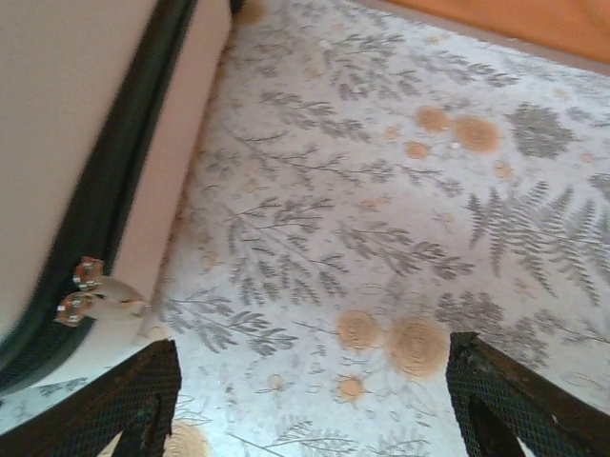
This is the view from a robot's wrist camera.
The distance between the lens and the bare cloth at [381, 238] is 286 mm.
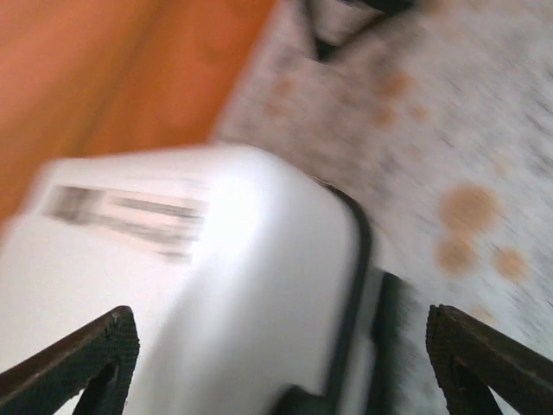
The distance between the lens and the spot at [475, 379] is 80 mm.
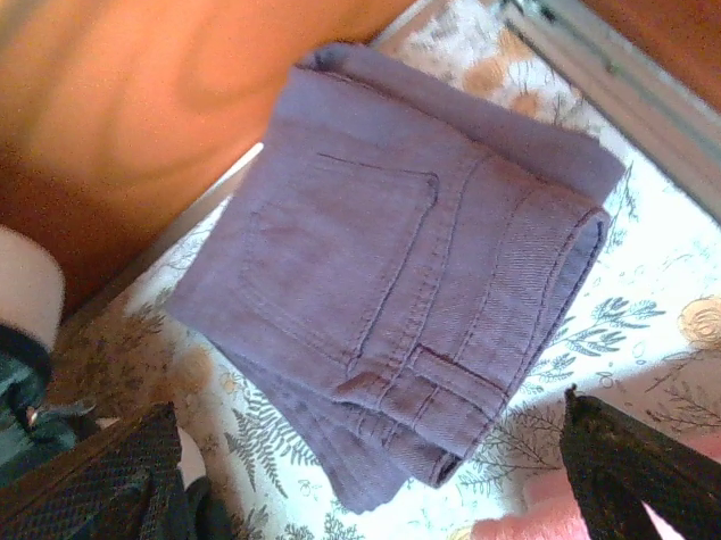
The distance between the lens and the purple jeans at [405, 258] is 264 mm.
